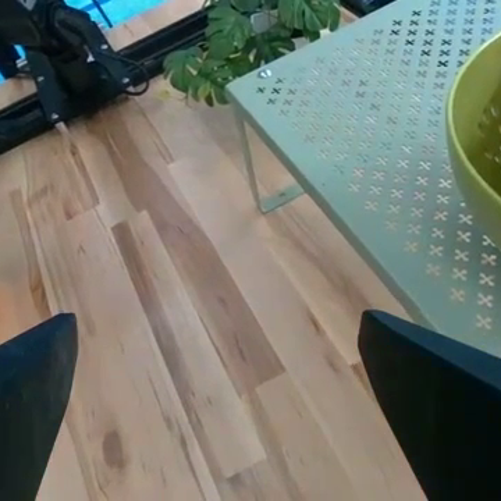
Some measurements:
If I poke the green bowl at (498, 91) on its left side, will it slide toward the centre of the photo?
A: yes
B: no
B
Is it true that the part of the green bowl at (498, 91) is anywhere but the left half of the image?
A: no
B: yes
B
